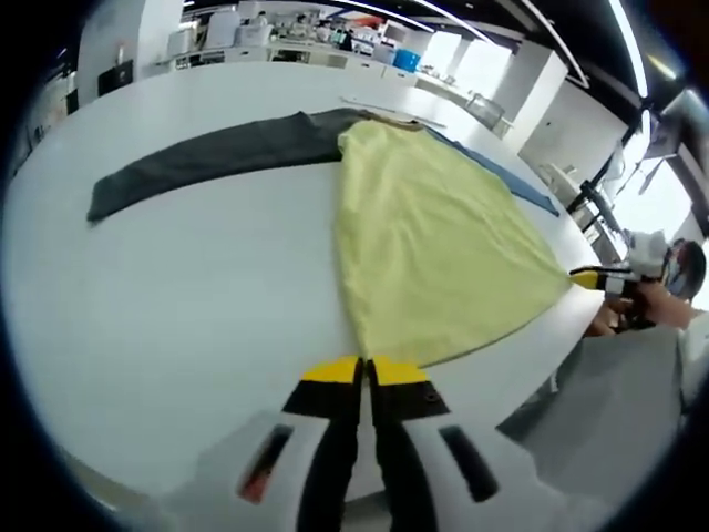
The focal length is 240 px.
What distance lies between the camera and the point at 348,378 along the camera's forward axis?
9.2 cm

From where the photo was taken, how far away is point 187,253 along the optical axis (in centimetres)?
13.8

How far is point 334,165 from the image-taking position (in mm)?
251

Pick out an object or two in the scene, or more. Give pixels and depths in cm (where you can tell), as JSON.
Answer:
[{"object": "pale yellow fabric garment", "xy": [438, 244], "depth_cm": 21.7}, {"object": "blue cloth strip", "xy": [504, 177]}, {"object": "long dark grey cloth strip", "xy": [223, 155], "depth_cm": 21.1}, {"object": "white tabletop", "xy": [166, 321]}]

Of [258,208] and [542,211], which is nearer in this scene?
[258,208]

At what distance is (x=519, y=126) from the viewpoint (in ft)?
10.170

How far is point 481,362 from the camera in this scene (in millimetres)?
156

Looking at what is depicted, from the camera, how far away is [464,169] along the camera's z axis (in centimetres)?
36.5

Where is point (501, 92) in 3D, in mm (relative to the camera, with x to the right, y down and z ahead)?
(2645, -3209, 3030)

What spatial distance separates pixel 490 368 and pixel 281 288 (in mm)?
172

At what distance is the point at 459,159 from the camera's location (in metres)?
0.387

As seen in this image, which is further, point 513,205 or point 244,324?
point 513,205

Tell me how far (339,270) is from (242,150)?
0.629ft

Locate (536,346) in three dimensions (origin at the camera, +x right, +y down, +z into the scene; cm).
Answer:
(18.1, 9.1, 18.2)

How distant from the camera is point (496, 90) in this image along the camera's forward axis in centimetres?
310.4

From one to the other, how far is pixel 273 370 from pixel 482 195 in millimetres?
353

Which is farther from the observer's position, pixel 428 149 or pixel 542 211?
pixel 542 211

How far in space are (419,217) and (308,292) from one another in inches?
5.45
